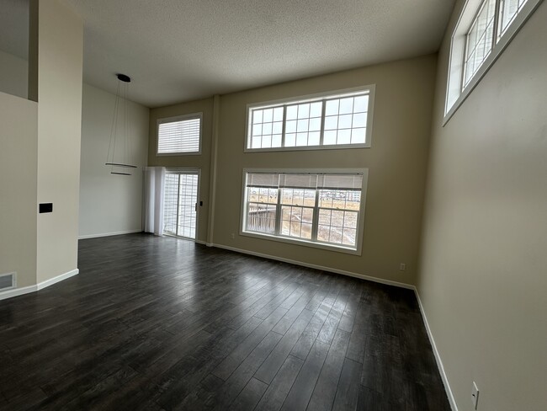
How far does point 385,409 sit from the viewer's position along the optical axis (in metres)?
1.50

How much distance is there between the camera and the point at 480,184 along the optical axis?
1.45 metres

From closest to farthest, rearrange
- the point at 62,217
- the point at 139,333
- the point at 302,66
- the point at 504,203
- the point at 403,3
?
the point at 504,203 < the point at 139,333 < the point at 403,3 < the point at 62,217 < the point at 302,66

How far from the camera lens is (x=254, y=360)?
73.7 inches

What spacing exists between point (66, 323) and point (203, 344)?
1397 millimetres

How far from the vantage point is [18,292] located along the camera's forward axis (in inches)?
105

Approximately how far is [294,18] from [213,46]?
4.55 feet

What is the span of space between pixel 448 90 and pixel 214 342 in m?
3.63

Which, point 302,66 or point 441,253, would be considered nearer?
point 441,253

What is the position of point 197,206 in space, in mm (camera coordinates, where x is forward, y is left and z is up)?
(5910, 1988, -33)

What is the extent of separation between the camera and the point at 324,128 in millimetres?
4273

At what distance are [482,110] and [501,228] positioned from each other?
0.85 m

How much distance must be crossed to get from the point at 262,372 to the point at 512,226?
5.99 ft

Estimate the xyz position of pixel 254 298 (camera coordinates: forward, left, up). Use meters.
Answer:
(2.97, 0.25, -1.22)

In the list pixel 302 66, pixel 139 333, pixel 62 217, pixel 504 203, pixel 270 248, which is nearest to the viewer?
pixel 504 203

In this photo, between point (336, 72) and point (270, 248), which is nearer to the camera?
point (336, 72)

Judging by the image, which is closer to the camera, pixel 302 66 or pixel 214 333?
pixel 214 333

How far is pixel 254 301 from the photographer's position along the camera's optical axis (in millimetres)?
2881

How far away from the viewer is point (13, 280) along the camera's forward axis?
8.64 ft

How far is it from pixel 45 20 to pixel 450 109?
188 inches

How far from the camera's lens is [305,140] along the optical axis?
4.46 metres

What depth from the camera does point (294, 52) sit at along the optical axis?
3.59 m

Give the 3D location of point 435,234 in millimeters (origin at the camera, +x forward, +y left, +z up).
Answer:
(2557, -1830, -328)
